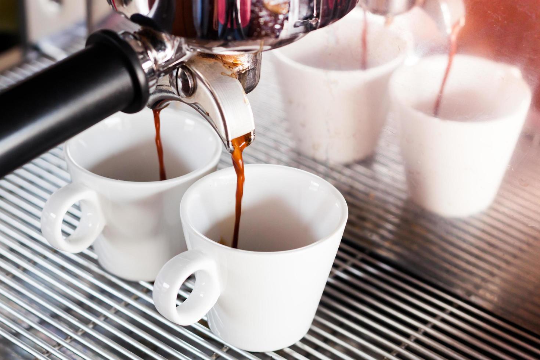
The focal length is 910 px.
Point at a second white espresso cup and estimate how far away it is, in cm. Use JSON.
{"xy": [262, 255], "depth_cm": 33.4}
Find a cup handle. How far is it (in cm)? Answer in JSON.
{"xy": [176, 280], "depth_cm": 33.5}
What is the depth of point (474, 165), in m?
0.364
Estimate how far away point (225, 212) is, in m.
0.384
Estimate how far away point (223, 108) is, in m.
0.311
